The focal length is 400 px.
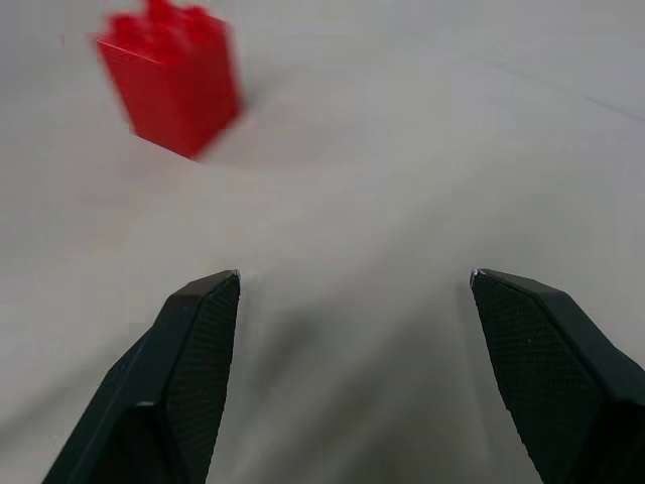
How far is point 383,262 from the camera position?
11.5 centimetres

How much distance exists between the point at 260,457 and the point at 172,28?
0.400ft

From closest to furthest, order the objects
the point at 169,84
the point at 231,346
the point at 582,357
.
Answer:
1. the point at 582,357
2. the point at 231,346
3. the point at 169,84

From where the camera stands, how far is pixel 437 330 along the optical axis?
103mm

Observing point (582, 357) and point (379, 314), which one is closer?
point (582, 357)

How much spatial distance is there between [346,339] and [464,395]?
0.03m

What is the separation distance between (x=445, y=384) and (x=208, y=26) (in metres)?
0.12

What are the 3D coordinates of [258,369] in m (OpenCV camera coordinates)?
(-0.015, 0.031, 0.097)

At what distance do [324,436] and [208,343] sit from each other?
36 mm

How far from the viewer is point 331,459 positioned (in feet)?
0.28

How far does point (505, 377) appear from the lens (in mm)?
83

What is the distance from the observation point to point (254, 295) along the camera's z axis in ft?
0.35

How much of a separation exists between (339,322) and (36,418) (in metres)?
0.07

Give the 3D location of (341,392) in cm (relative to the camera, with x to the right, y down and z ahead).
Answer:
(0.5, 3.6, 9.4)

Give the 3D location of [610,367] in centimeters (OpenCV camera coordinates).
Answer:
(4.5, 1.9, 6.0)

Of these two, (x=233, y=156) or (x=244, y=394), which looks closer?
(x=244, y=394)

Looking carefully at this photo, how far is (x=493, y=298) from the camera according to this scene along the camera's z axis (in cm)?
9.0

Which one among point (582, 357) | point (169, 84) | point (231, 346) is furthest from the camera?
point (169, 84)

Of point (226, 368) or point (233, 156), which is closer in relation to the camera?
point (226, 368)

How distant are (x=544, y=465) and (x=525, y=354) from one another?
0.02 m

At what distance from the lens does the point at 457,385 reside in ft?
0.31

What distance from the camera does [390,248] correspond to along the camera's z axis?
0.385ft

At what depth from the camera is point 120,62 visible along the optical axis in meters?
0.12
